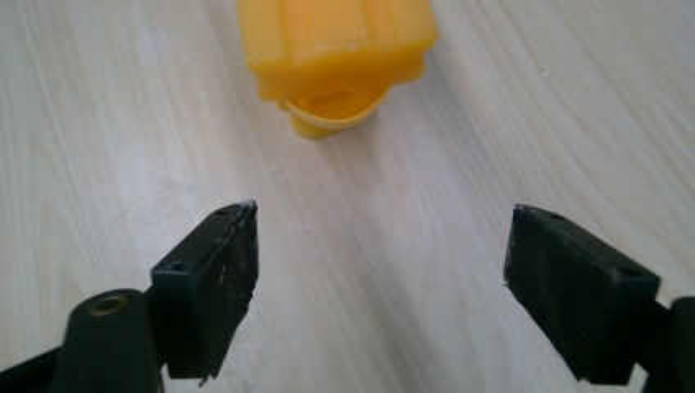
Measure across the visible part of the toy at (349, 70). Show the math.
Physical span ≈ 6.9 cm
Edges: (249, 70), (423, 70)
Apparent span = 423 - 249 = 174 px
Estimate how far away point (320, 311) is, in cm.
18.5
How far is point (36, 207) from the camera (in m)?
0.196
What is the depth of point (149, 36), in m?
0.227
